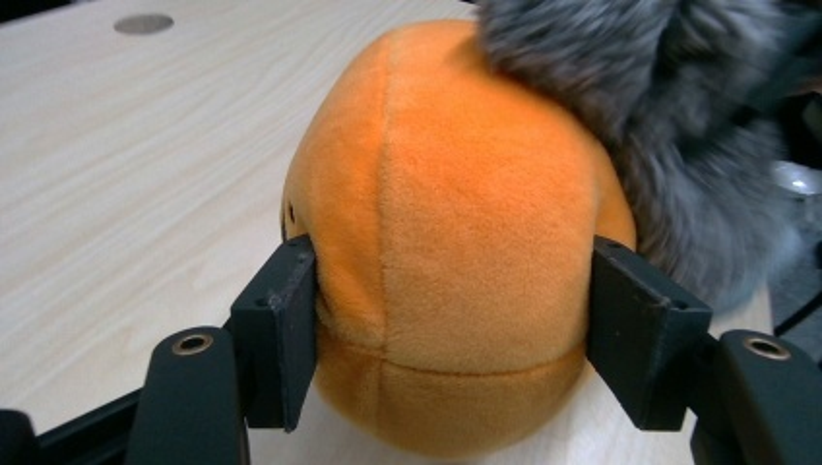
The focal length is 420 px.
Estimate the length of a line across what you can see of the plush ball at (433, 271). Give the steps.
True size ≈ 7.8 cm
Opposite edges: (357, 425), (525, 89)
Apparent size = √((525 − 357)² + (425 − 89)²) = 376 px
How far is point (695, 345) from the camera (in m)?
0.069
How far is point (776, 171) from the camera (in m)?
0.109
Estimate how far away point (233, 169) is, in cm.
25.7
